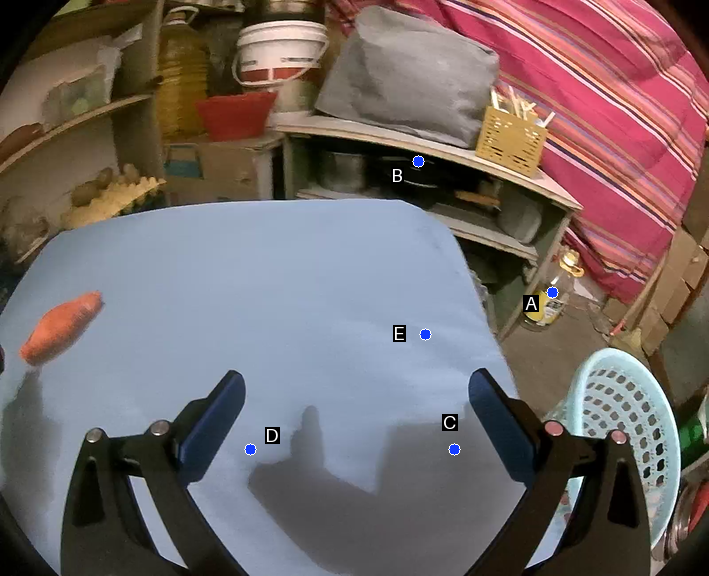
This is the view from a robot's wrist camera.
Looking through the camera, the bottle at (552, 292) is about 80.8 centimeters away.
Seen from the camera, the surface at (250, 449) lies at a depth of 14.0 centimeters.
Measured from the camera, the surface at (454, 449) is 15.0 centimeters away.
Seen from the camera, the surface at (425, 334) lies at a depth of 22.1 centimeters.
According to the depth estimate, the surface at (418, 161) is 68.3 centimeters from the camera.
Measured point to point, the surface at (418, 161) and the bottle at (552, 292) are 66.7 centimeters apart.
